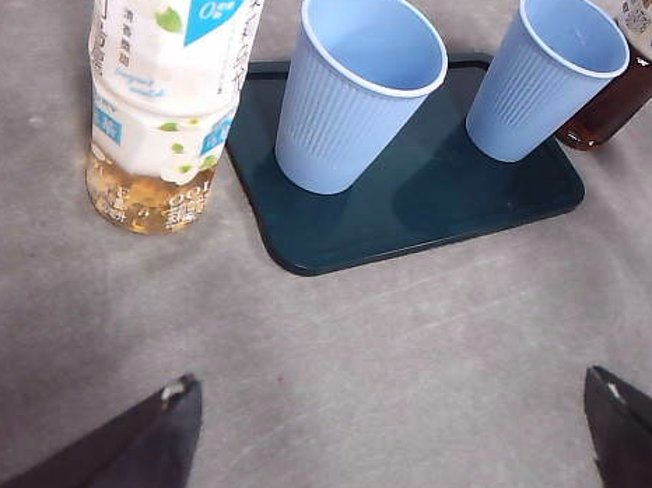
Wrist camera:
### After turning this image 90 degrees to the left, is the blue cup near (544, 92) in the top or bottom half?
top

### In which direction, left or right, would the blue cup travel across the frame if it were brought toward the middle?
left

